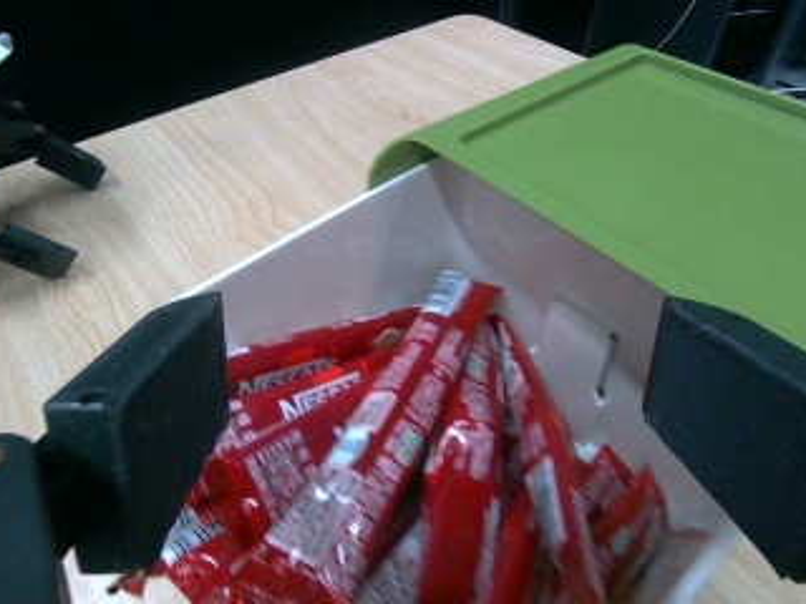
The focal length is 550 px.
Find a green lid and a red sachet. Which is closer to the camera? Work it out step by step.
Green lid: pixel (744, 195), depth ≈ 16.4 cm
Red sachet: pixel (318, 552), depth ≈ 12.5 cm
Depths: 12.5 < 16.4
Closer to the camera: red sachet
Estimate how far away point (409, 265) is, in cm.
21.8
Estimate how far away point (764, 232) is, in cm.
15.2
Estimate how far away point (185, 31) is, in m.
0.668
